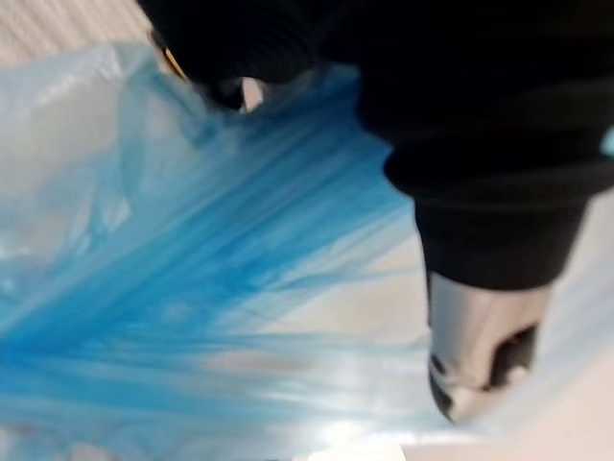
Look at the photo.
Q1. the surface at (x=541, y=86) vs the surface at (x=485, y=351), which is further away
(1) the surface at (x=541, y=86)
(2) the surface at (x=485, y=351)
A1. 2

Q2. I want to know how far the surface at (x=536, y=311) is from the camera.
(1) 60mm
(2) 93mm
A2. 1

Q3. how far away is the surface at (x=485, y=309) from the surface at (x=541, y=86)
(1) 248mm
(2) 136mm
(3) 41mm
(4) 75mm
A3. 3

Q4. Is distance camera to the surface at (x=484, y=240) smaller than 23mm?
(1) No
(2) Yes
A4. 1

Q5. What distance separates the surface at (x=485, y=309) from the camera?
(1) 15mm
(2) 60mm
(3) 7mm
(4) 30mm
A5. 2

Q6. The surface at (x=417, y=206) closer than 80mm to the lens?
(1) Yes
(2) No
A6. 1

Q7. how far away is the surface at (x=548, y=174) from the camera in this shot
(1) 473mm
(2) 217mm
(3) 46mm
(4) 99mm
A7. 3

